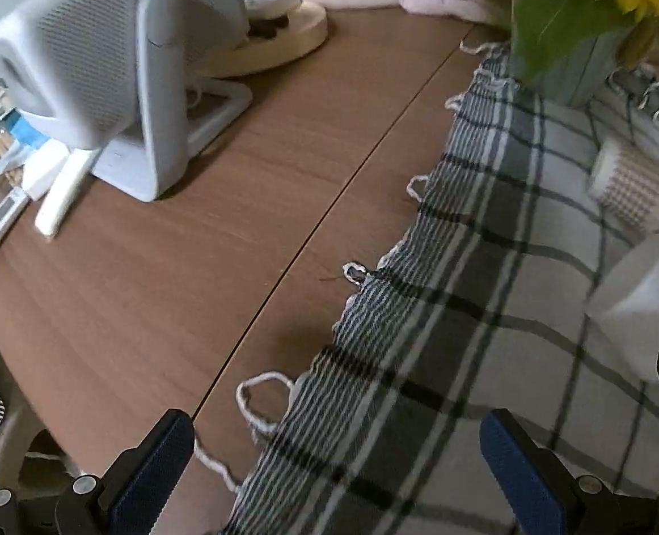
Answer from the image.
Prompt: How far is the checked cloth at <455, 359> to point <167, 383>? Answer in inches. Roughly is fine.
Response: 6 in.

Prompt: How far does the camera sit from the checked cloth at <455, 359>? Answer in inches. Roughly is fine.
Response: 6 in.

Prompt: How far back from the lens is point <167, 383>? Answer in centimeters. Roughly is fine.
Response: 17 cm.

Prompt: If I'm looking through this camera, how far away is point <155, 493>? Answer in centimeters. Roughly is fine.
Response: 7 cm.

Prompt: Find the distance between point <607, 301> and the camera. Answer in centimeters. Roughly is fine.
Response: 16 cm.

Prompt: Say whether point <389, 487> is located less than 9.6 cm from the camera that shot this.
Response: No.

